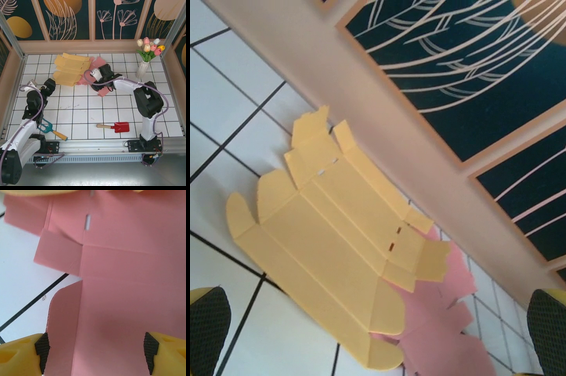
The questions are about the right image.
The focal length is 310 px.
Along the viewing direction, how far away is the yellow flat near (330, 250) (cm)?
35.4 centimeters from the camera.
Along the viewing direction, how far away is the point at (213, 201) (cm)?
27.8 centimeters from the camera.
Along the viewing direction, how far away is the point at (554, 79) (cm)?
47.7 centimeters from the camera.
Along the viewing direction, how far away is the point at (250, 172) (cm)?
32.9 centimeters from the camera.
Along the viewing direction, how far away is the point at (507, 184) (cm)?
60.0 centimeters from the camera.
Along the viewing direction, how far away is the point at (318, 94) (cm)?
51.8 centimeters from the camera.
